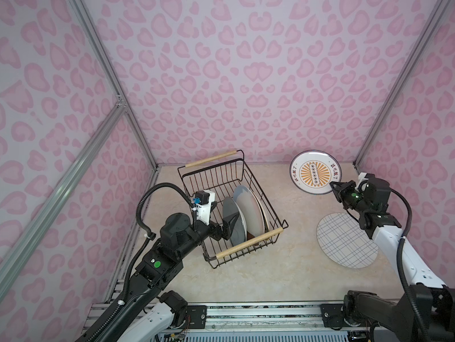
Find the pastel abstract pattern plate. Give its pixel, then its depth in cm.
(250, 205), 81.4 cm
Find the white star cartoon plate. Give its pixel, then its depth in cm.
(265, 221), 78.4 cm
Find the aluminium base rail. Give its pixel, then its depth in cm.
(275, 317), 75.6 cm
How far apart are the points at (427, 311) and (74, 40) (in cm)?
118.8
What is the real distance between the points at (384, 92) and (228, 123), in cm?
72.0
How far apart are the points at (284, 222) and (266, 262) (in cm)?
20.9
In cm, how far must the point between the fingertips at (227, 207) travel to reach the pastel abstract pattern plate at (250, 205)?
15.7
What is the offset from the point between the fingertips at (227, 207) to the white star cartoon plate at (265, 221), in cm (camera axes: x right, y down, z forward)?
13.4, 6.4, 10.5
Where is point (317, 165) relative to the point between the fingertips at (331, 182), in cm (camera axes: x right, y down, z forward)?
-3.9, -6.9, 4.1
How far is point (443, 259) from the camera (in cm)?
74.9
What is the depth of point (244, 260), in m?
0.877
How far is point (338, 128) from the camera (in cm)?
109.3
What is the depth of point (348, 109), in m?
1.013
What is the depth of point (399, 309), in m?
0.440
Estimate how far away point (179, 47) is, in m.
0.816
